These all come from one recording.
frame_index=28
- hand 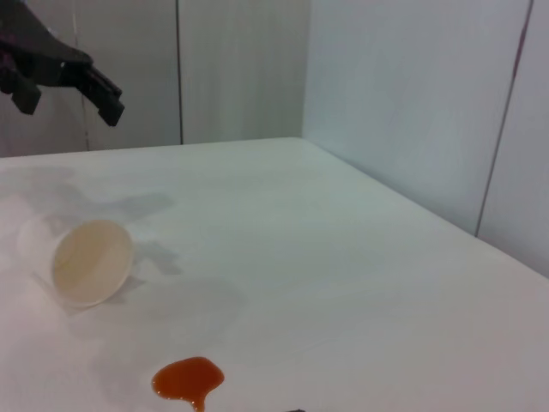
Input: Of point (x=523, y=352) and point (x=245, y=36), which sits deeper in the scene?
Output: Point (x=245, y=36).
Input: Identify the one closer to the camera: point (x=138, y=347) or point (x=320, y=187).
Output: Point (x=138, y=347).
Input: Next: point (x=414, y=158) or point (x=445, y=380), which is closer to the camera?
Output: Point (x=445, y=380).
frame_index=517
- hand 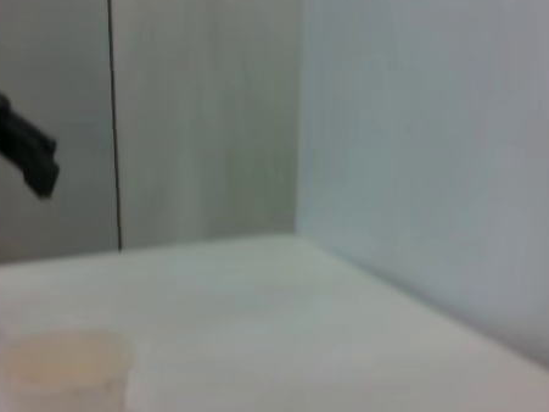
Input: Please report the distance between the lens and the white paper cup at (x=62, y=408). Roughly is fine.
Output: Approx. 375 millimetres.
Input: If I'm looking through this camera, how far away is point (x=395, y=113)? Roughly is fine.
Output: Approx. 746 millimetres.
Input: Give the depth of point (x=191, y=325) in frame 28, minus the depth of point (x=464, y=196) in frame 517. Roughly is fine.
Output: -250 millimetres.
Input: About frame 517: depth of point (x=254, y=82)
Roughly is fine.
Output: Approx. 1318 millimetres.
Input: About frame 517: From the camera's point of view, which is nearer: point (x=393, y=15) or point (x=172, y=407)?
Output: Point (x=172, y=407).
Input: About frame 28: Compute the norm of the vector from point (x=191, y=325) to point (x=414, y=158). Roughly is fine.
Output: Approx. 417 millimetres.
